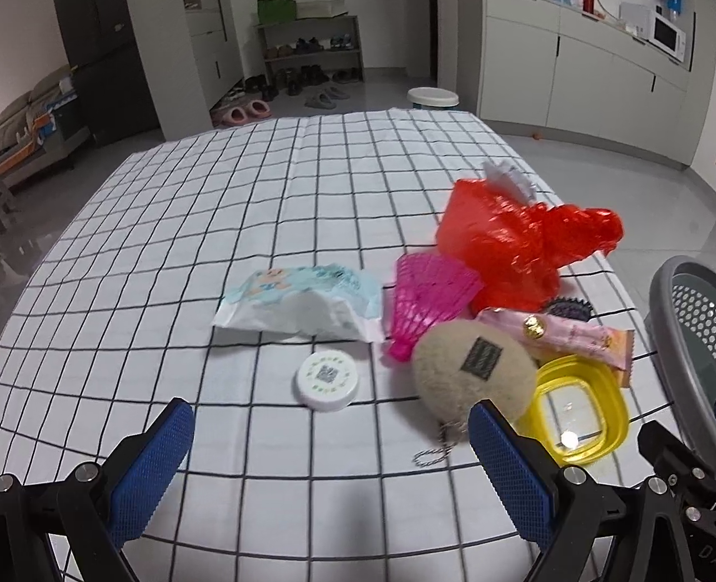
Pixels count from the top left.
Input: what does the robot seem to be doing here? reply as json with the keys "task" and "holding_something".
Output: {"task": "getting ready to pick up or sort items on a table", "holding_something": false}
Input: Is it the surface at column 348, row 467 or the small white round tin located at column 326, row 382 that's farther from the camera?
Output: small white round tin located at column 326, row 382
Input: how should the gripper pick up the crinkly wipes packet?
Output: pinch it gently around the middle so it doesn't get squashed or slip away.
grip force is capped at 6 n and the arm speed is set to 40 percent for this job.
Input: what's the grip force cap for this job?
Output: the grip force is capped at 6 n.
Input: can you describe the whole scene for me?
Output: an open gripper with blue pads is over a table covered in a white cloth with dark grid lines, and a group of small colourful items sits towards the right. behind the table there's a rack of shoes, some pale cabinets and a sofa off to the left.
